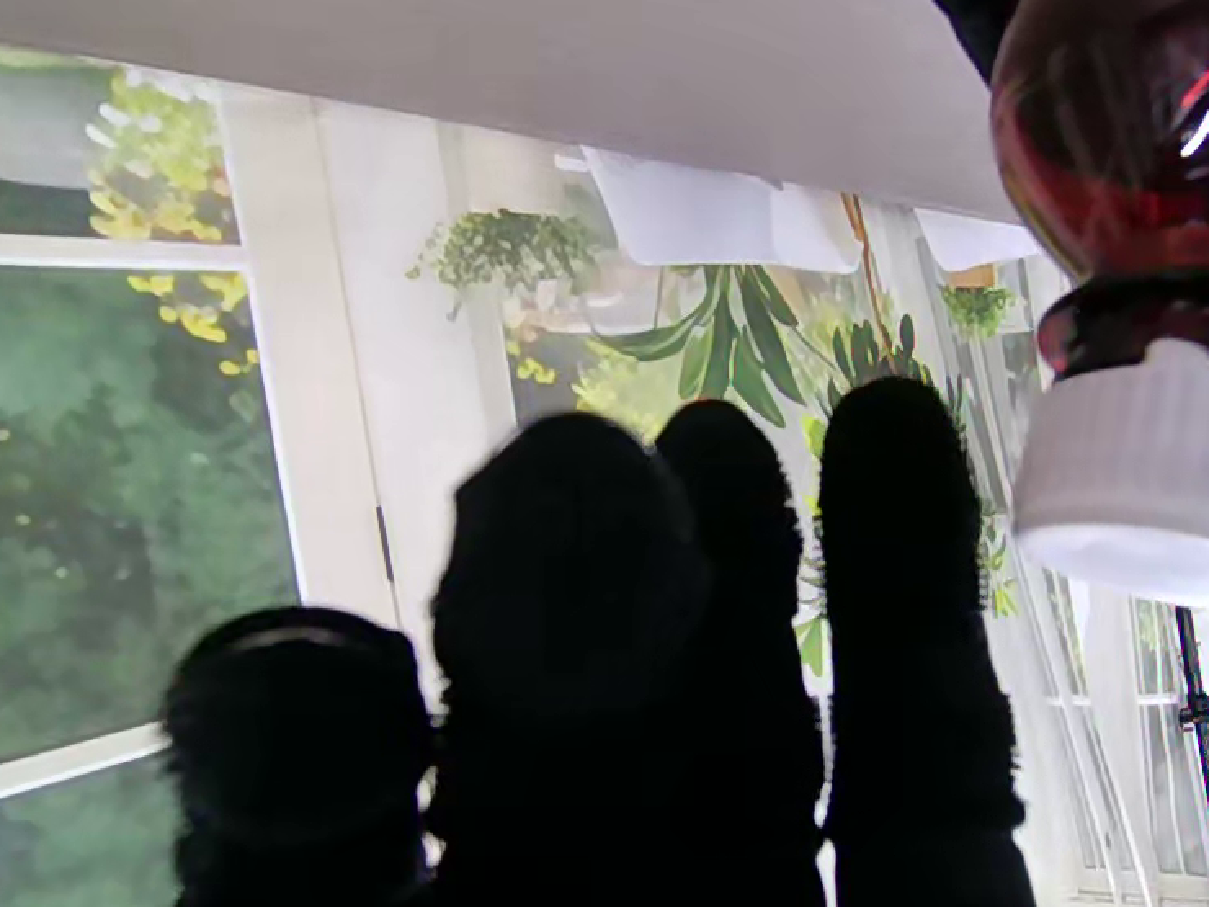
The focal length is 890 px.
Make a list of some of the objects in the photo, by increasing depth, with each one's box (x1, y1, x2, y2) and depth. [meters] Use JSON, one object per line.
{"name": "green potted plant", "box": [407, 209, 596, 315], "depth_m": 0.515}
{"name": "green potted plant", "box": [600, 265, 804, 427], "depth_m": 0.644}
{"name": "green potted plant", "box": [941, 286, 1016, 340], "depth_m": 0.939}

